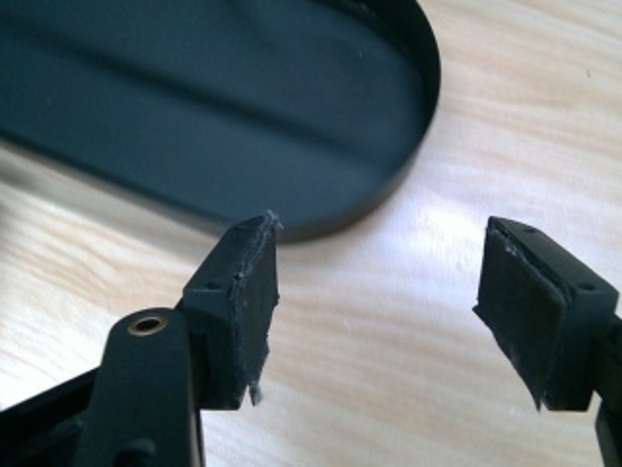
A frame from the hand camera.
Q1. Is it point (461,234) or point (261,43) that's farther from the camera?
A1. point (261,43)

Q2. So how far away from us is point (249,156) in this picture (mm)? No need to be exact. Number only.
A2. 207

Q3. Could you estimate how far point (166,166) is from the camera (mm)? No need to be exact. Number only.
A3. 208

